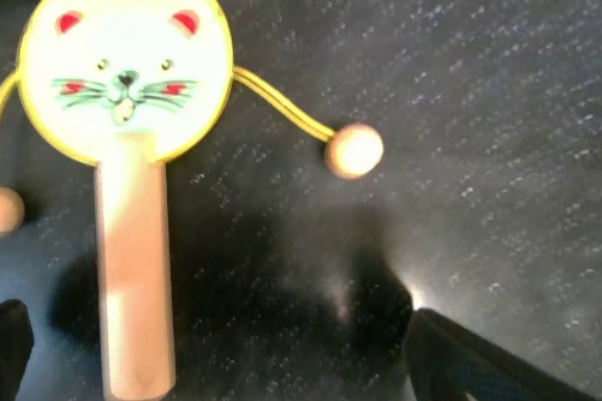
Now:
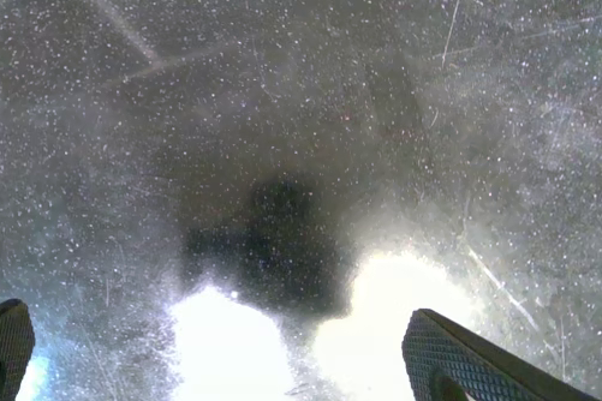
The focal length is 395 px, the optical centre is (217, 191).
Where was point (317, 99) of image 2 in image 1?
out of view
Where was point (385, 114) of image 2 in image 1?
out of view
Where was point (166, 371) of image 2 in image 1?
out of view
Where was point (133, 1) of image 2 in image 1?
out of view
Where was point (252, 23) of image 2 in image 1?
out of view
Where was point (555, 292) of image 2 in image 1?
out of view
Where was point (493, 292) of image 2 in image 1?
out of view
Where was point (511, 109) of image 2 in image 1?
out of view
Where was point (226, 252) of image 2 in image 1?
out of view
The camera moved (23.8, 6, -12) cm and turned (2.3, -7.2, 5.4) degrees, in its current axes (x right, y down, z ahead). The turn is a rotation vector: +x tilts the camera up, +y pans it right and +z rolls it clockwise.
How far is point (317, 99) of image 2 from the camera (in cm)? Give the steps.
Same point in image 1: out of view, so can't triangulate
Depth ≈ 18.1 cm
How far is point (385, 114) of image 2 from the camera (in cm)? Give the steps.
Same point in image 1: out of view, so can't triangulate
Depth ≈ 17.6 cm
